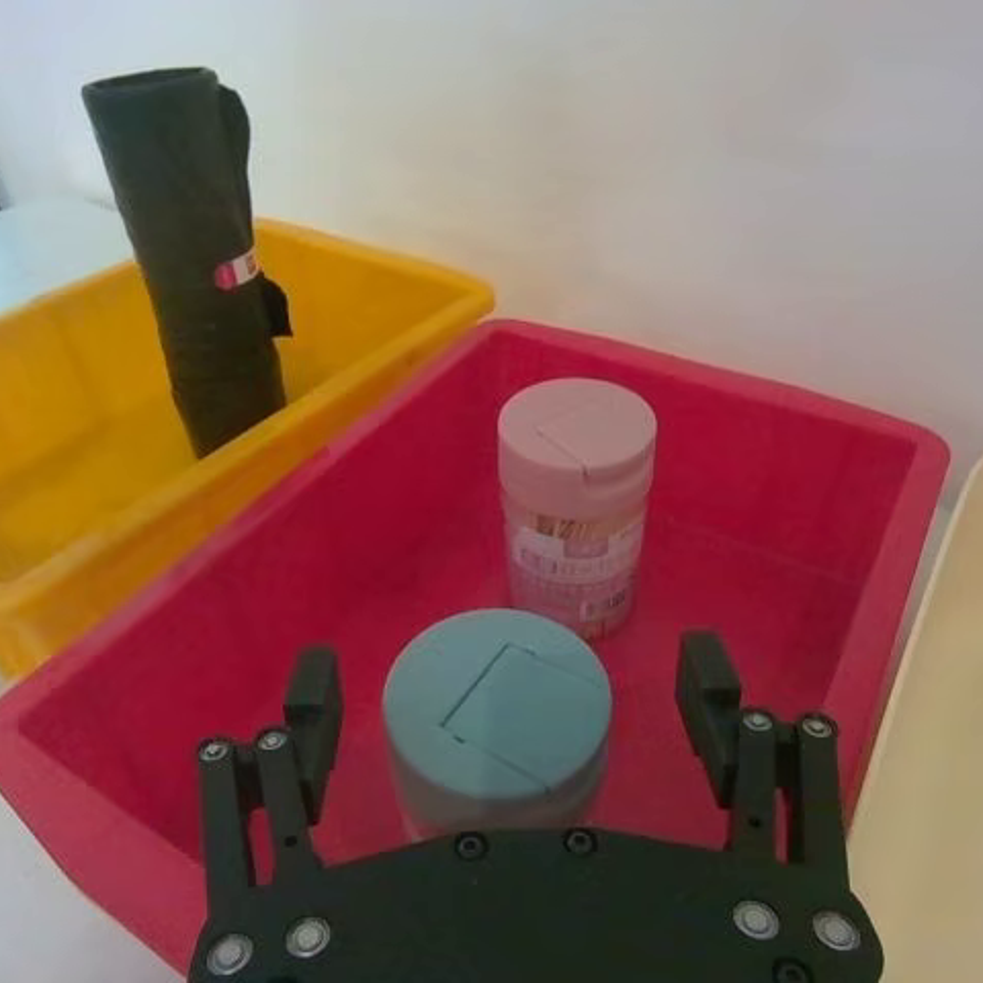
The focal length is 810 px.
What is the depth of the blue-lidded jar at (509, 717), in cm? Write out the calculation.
Physical span ≈ 4.7 cm
Edge pixels: (386, 727), (611, 710)
Span in pixels = sqrt((611 - 386)^2 + (727 - 710)^2) = 226 px
Distance = focal length * physical span / span in pixels = 810 * 4.7 / 226 = 16.8 cm
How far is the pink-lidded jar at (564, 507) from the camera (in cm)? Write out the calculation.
Physical span ≈ 4.5 cm
Edge pixels: (502, 507), (646, 507)
Span in pixels = 646 - 502 = 144 px
Distance = focal length * physical span / span in pixels = 810 * 4.5 / 144 = 25.3 cm
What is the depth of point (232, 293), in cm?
32.2
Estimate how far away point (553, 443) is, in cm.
24.1
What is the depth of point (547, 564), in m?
0.257
